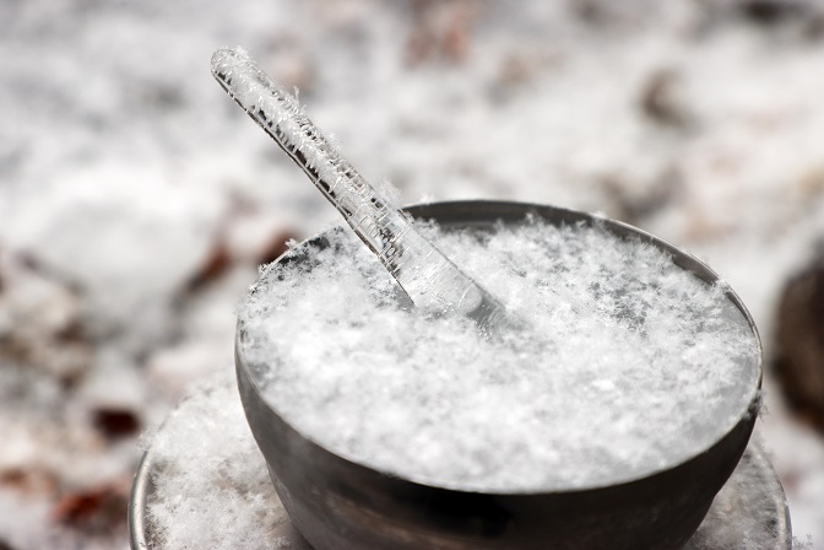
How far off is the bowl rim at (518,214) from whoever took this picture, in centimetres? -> Approximately 26.3cm.
